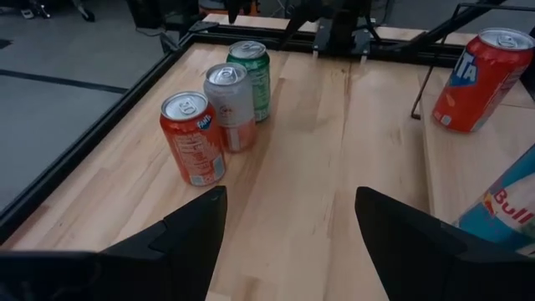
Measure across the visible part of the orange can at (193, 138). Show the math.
Real size ≈ 6.4 cm
Endpoints: (171, 148), (220, 128)
Size in the image = √((220 - 171)² + (148 - 128)²) = 53 px
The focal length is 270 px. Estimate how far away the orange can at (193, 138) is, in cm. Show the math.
Distance from the camera = focal length · real size / size in the image = 270 · 6.4 / 53 = 32.6 cm
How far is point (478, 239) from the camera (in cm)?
6.4
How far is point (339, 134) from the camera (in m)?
0.447
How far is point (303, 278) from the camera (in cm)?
29.3
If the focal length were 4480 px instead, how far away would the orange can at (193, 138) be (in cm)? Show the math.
Distance from the camera = focal length · real size / size in the image = 4480 · 6.4 / 53 = 541.0 cm
